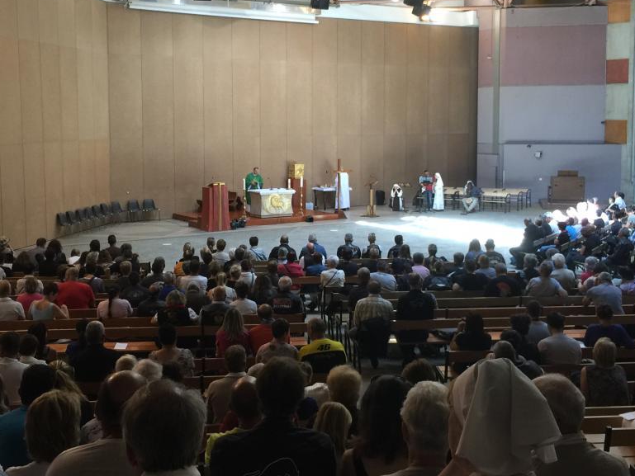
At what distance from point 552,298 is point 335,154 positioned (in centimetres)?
1717

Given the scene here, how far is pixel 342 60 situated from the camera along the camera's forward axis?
27.2 metres

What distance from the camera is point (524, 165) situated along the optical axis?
28864mm

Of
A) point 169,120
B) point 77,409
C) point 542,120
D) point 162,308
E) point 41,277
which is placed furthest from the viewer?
point 542,120

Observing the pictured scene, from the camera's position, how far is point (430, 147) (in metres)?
29.4

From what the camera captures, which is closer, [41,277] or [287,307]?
[287,307]

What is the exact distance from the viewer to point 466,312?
9361mm

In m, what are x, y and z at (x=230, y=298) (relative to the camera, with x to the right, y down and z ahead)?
(-1.00, 0.69, 9.52)

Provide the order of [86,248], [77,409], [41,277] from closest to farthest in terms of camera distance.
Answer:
[77,409]
[41,277]
[86,248]

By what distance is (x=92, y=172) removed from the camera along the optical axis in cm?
2184

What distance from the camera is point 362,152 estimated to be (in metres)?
28.0

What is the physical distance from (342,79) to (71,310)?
18.9m

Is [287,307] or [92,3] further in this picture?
[92,3]

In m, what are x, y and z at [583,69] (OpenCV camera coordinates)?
(9.12, -5.78, 28.13)

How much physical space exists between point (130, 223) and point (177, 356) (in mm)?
16995

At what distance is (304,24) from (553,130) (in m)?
9.47

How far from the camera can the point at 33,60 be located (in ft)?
61.7

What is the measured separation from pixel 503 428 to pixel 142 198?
72.8 ft

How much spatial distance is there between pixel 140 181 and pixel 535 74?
14.2 metres

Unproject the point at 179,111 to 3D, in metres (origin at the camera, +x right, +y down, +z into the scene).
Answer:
(-4.08, -3.74, 24.11)

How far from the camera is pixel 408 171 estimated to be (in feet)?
94.8

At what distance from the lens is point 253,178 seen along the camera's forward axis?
24103 millimetres

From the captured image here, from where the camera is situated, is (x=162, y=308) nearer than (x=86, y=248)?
Yes
